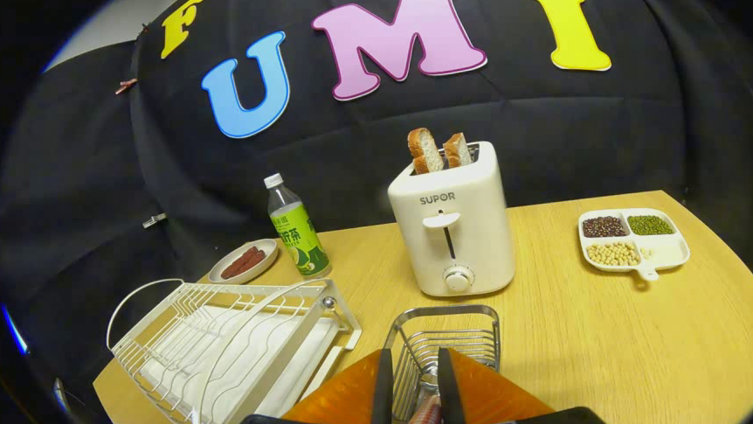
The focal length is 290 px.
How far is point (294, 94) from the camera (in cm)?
56.9
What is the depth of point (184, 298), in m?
0.42
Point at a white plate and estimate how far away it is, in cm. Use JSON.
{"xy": [265, 244], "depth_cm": 67.3}
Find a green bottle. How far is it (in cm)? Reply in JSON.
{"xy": [292, 222], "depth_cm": 42.4}
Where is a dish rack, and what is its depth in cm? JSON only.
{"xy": [207, 351], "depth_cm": 31.7}
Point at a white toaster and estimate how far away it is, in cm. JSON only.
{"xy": [447, 202], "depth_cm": 27.0}
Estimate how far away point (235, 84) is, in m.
0.56
